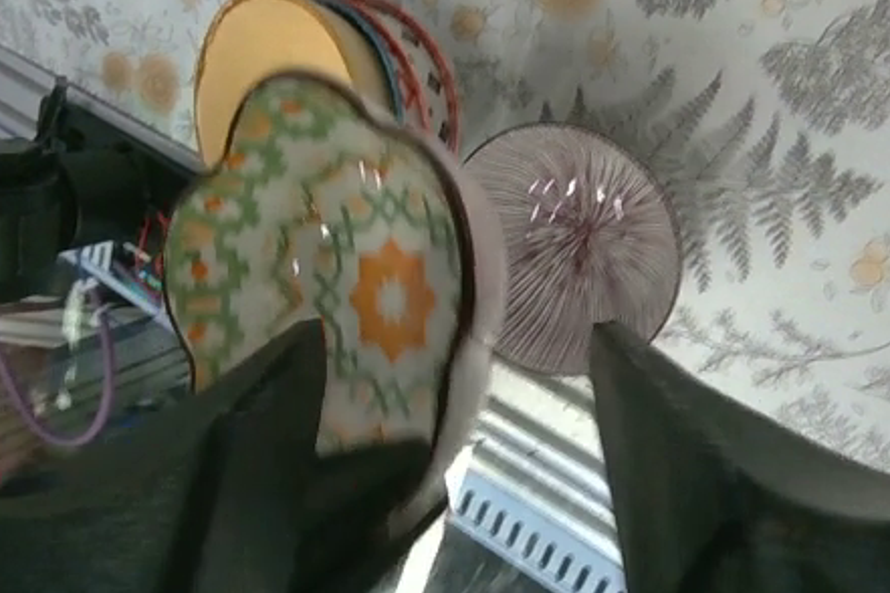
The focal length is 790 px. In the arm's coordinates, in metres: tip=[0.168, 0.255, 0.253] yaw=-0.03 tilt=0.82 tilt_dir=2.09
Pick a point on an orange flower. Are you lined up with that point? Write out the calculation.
Orange flower: pixel (394, 299)
Spot straight below the gripper: (464, 322)
Offset right in the picture ≈ -0.016 m
Offset up in the picture ≈ 0.002 m
Picture right, in the arm's axes = (cos(yaw), sin(yaw)) = (cos(-0.03), sin(-0.03)) = (1.000, -0.030)
Picture up, in the arm's axes = (-sin(yaw), cos(yaw)) = (0.030, 1.000)
Move = offset right × picture right + offset up × picture up = -0.016 × (1.000, -0.030) + 0.002 × (0.030, 1.000) = (-0.016, 0.002) m
New position = tip + move = (0.168, 0.255) + (-0.016, 0.002) = (0.152, 0.257) m
Length of the move = √((-0.016)² + 0.002²) = 0.016 m
Lined up (within 0.02 m)? 0.016 < 0.02, so yes
